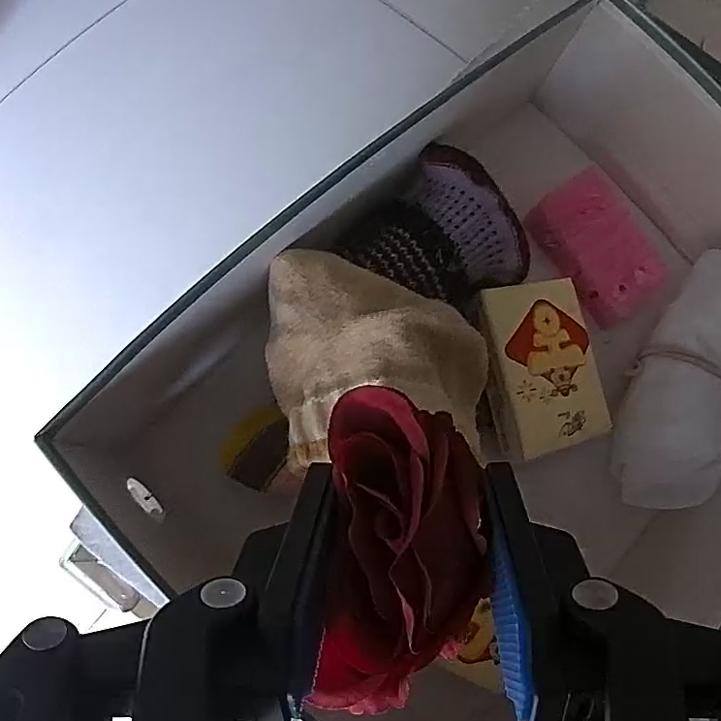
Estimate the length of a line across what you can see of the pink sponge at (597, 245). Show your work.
Real span ≈ 6.9 cm
Edges: (556, 189), (640, 303)
Apparent span = √((640 − 556)² + (303 − 189)²) = 142 px
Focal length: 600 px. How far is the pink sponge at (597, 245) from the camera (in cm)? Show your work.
Depth = focal length × real span / apparent span = 600 × 6.9 / 142 = 29.2 cm
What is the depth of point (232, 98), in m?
0.881
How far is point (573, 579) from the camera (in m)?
0.084
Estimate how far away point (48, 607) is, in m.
0.664
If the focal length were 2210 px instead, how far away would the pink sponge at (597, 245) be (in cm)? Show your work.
Depth = focal length × real span / apparent span = 2210 × 6.9 / 142 = 107.4 cm
